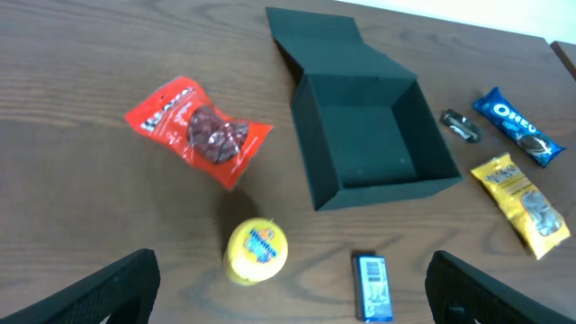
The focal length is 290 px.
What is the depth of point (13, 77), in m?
0.371
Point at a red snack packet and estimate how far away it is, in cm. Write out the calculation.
Pixel: (217, 140)
Opposite edges: (150, 95), (250, 158)
Size in pixels = sqrt((250 - 150)**2 + (158 - 95)**2) = 118 px
True size ~ 15.8 cm
Distance = focal length * true size / size in pixels = 290 * 15.8 / 118 = 38.8 cm
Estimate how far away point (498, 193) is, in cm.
49.3
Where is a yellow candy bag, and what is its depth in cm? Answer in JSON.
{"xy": [538, 223], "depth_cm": 47.6}
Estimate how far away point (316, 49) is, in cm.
51.1
